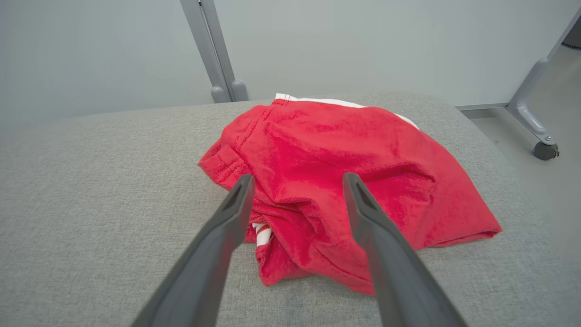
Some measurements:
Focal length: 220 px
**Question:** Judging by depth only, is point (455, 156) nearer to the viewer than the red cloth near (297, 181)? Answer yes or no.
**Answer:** No

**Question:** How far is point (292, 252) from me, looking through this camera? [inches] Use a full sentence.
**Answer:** Point (292, 252) lies at roughly 5.5 inches from the camera.

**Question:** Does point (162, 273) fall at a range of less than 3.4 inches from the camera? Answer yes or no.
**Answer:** No

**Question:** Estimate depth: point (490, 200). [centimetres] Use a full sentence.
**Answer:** Point (490, 200) appears at a camera distance of 20.6 centimetres.

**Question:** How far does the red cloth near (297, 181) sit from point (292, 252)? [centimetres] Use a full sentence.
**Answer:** The segment joining point (292, 252) and the red cloth near (297, 181) has a length of 4.7 centimetres.

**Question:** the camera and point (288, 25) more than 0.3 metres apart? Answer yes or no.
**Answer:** Yes

